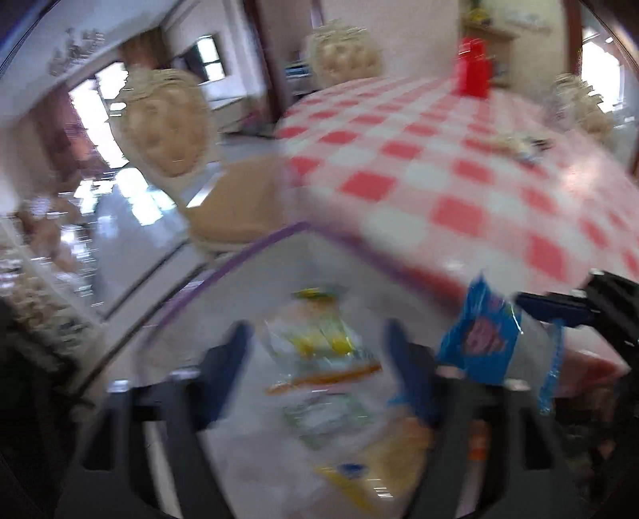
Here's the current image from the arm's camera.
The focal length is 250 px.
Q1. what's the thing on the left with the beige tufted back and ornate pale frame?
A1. a chair

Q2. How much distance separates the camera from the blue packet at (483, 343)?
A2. 0.090 metres

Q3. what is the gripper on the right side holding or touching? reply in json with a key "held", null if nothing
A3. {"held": "blue packet"}

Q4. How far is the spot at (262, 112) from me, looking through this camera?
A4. 2.481 metres

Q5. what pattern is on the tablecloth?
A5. red and white checks

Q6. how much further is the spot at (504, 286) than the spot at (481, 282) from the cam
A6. 0.061 metres

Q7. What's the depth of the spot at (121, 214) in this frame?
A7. 2.097 metres

